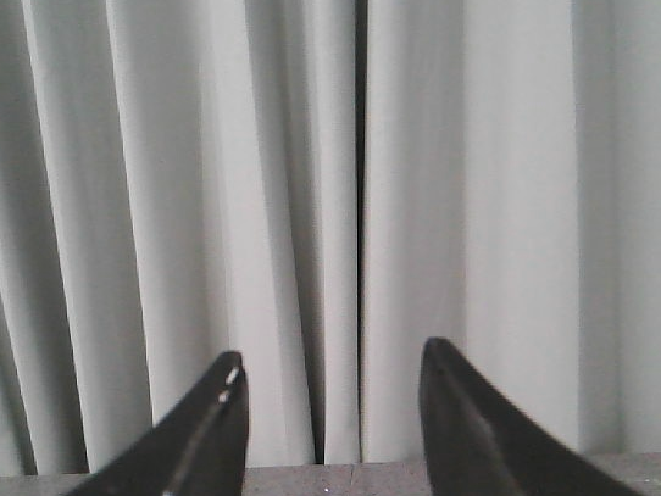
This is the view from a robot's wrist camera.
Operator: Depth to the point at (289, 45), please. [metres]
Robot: 0.646 m
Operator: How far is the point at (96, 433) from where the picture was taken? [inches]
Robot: 28.7 in
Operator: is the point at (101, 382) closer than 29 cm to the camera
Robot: nope
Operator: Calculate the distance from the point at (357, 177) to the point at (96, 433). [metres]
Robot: 0.435 m
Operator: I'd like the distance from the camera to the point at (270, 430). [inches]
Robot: 27.8 in
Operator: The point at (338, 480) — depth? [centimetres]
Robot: 66.0 cm
